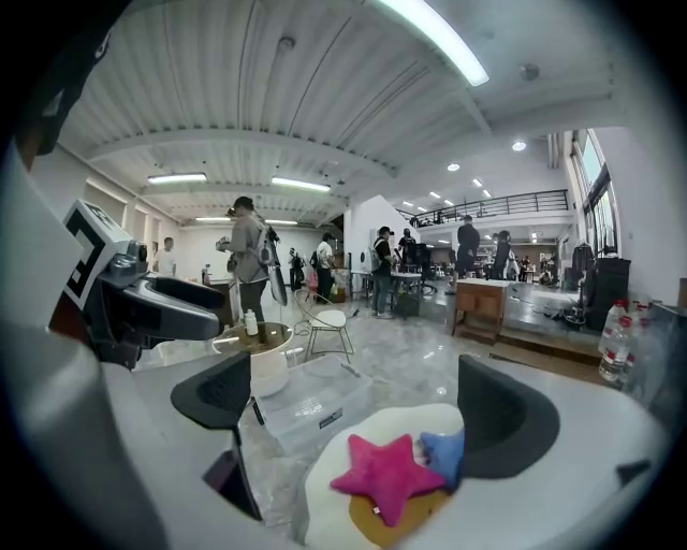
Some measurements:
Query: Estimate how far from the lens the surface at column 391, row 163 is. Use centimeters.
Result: Close to 265.7 cm.
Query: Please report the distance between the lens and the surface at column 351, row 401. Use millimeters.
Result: Roughly 777 mm from the viewpoint.
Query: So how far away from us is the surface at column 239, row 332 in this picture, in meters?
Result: Roughly 1.112 m.
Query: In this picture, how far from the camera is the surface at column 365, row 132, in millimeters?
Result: Depth: 1861 mm.
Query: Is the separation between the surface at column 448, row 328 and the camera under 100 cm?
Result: no
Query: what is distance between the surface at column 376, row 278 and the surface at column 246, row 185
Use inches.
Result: My estimate is 137.8 in.
